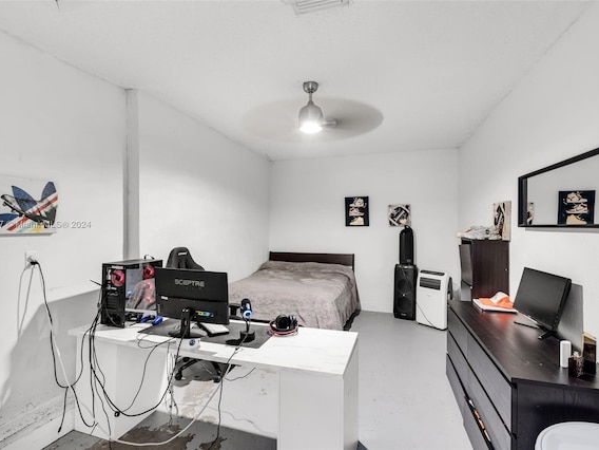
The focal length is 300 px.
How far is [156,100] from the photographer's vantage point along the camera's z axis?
113 inches

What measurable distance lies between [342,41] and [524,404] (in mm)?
2191

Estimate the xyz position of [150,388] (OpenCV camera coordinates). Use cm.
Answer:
(-111, 121, 223)

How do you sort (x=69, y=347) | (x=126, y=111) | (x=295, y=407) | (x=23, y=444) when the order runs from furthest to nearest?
1. (x=126, y=111)
2. (x=69, y=347)
3. (x=23, y=444)
4. (x=295, y=407)

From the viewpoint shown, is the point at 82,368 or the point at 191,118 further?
the point at 191,118

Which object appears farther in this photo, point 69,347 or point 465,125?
point 465,125

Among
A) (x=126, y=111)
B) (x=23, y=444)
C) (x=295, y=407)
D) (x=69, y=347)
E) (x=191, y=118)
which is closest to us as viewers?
(x=295, y=407)

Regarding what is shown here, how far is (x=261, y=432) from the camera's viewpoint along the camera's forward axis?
2.08 m

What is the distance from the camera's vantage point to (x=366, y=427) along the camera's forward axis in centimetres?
213

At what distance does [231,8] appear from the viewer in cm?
168

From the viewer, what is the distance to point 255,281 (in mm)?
4183

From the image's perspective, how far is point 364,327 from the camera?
4204 millimetres

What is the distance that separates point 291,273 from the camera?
15.8 feet

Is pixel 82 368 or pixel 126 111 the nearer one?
pixel 82 368

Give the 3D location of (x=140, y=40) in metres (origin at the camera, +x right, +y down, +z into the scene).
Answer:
(-1.04, -1.21, 1.97)

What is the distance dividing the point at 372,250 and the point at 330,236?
2.44 feet

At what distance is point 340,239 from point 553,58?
360 cm

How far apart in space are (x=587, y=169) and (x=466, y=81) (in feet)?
4.23

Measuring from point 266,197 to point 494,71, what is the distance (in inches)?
149

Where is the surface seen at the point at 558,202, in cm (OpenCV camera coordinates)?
(158, -14, 190)

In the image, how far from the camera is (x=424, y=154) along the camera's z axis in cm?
482

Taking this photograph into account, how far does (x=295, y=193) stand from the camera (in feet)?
17.9

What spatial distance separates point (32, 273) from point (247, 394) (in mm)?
1808
